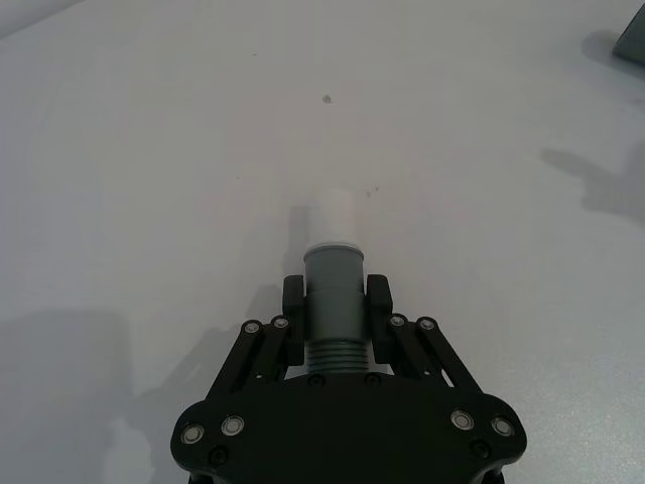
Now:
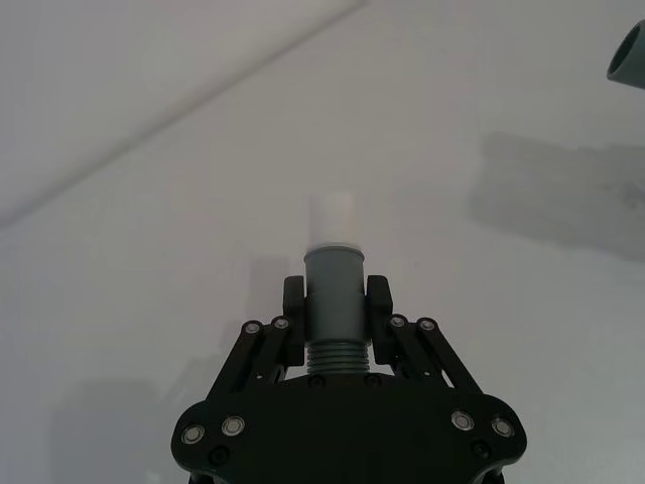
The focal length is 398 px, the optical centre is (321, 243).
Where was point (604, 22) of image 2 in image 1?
out of view
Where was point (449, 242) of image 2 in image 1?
[454, 148]
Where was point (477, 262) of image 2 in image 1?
[484, 173]
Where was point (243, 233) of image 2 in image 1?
[203, 118]
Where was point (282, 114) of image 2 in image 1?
out of view
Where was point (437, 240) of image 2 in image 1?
[440, 144]
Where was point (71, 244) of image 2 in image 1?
out of view
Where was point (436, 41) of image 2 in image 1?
out of view
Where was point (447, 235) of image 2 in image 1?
[452, 140]
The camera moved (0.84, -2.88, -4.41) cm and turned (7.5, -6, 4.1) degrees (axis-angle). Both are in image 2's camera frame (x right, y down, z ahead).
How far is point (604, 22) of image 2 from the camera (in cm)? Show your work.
In image 1: out of view, so can't triangulate
Estimated depth ≈ 39.1 cm
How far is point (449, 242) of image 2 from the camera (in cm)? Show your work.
In image 1: (454, 148)
Lens distortion: small
With the camera's turn undone = (454, 148) rotated by (-7.5, 6, -4.1) degrees = (493, 188)
Parallax in y = 188 − 242 = -54 px
Pixels from centre = 188 − 243 = -55 px
Depth = (focal length × move down − pixels from centre × move ahead) / parallax = (398 × (-2.88) − (-55) × (-4.41)) / (-54) = (-1146.24 − 242.55) / (-54) = -1388.79 / (-54) = 25.7 cm
